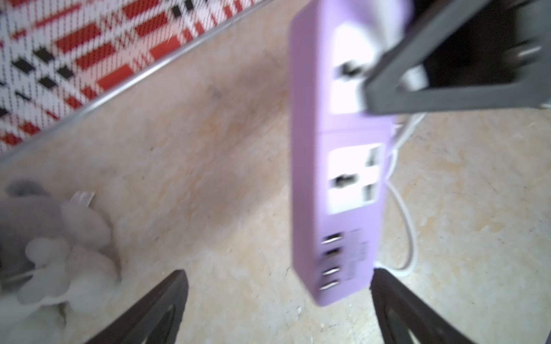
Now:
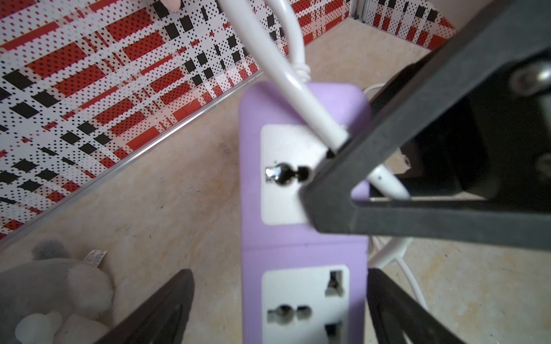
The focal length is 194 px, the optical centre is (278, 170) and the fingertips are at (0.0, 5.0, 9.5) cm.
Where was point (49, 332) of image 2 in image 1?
[61, 255]
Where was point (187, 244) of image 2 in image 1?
[186, 183]
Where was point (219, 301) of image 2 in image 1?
[224, 229]
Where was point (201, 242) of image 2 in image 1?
[200, 181]
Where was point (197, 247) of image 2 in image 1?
[196, 185]
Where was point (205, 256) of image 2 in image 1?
[206, 193]
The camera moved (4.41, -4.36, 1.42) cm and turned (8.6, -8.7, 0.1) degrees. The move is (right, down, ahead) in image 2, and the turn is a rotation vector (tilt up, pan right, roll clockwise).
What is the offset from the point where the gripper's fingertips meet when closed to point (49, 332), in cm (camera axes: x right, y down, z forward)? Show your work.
Same point in image 1: (61, 255)
Lens distortion: small
With the camera's turn undone = (61, 255) rotated by (-8.6, 8.7, -0.1) degrees = (106, 277)
Disparity in x = 106 - 49 = 57 px
Pixels from centre = 106 - 278 = -172 px
Depth = (focal length * move right - pixels from centre * move ahead) / disparity = (194 * 4.41 - (-172) * 1.42) / 57 = (855.54 - (-244.24)) / 57 = 1099.78 / 57 = 19.3 cm
Right of the camera ≈ -22.9 cm
Down from the camera ≈ 15.2 cm
From the fingertips = (right, down, depth) - fingertips = (-22.9, 15.2, 19.3) - (0.0, 5.0, 9.5) = (-22.9, 10.2, 9.8) cm
Between the fingers? no
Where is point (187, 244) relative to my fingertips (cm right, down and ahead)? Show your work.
Same point in image 1: (186, 183)
Lens distortion: small, but non-square pixels can throw off triangulation
Estimated depth ≈ 30.7 cm
Right of the camera ≈ -14.4 cm
Down from the camera ≈ 11.1 cm
From the fingertips = (right, down, depth) - fingertips = (-14.4, 11.1, 30.7) - (0.0, 5.0, 9.5) = (-14.4, 6.1, 21.2) cm
Between the fingers? no
